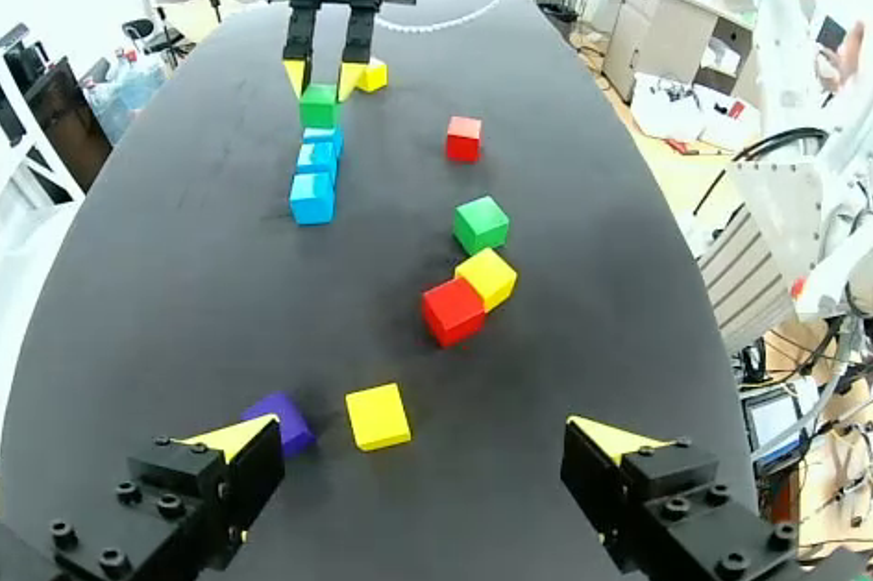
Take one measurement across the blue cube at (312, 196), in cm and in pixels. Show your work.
Real span ≈ 4.2 cm
Edges: (312, 174), (312, 224)
Span in the image = 224 - 174 = 50 px
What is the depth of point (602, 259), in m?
0.300
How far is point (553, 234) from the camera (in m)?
0.314
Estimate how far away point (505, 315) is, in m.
0.274
